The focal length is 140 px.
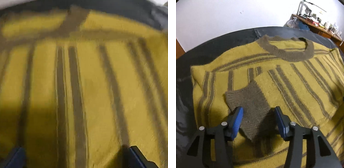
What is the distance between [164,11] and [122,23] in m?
0.144

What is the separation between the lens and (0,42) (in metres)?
0.213

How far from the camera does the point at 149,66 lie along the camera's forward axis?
166 millimetres

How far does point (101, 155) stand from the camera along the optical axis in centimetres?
11.6

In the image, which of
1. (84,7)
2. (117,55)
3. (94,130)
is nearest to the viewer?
(94,130)

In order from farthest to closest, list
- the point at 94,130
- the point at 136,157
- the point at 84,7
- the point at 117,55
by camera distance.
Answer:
the point at 84,7
the point at 117,55
the point at 94,130
the point at 136,157

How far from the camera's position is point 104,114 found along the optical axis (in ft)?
0.448

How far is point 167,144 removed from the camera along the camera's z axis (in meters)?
0.114

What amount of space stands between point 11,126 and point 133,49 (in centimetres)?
18.3

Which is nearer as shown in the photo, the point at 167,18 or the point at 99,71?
the point at 99,71

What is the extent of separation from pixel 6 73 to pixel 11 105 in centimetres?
5.2

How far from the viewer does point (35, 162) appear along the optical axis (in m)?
0.114

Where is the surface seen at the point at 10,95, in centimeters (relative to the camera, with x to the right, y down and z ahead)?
(-8.9, 1.2, 15.3)

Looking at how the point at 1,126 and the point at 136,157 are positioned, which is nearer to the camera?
the point at 136,157

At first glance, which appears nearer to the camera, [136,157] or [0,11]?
[136,157]

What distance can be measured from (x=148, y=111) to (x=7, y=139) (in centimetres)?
15.6

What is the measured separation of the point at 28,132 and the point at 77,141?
5.2 centimetres

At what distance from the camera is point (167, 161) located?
0.104 m

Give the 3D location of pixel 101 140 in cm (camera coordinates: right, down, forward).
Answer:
(1.7, 5.3, 12.3)

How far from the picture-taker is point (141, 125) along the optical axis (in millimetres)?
130

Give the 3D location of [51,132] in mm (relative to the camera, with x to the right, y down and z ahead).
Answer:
(-32, 47, 128)

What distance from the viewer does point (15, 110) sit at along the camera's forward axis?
0.142 metres

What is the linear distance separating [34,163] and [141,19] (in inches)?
11.28
